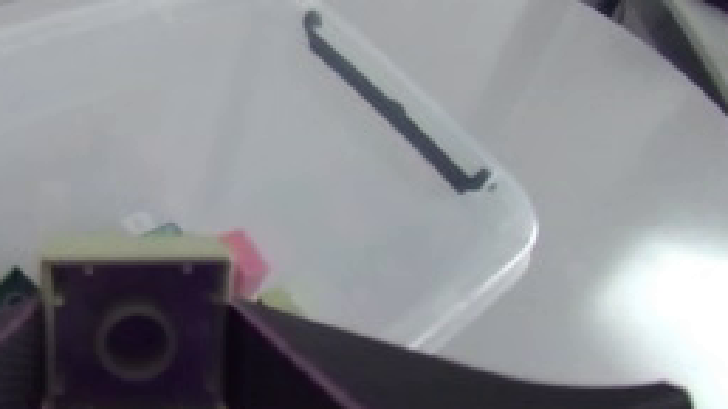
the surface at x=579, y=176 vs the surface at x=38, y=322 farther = the surface at x=579, y=176
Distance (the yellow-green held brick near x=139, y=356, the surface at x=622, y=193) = 600 mm
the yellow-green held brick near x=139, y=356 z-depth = 103 mm
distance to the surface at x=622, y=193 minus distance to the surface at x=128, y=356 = 516 mm
